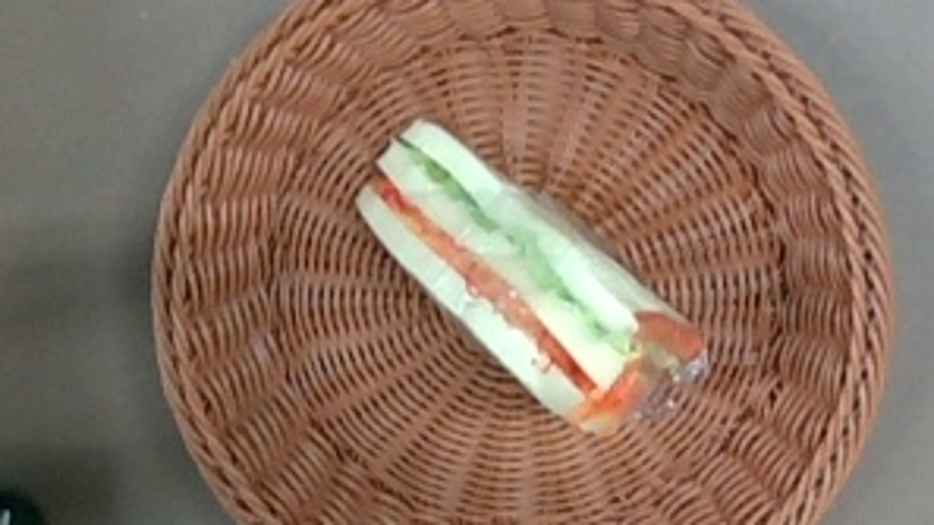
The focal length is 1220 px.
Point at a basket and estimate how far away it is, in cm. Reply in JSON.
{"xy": [344, 419], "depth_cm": 53.7}
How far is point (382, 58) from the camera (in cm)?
49.8
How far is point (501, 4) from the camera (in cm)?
48.1
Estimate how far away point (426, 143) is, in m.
0.484
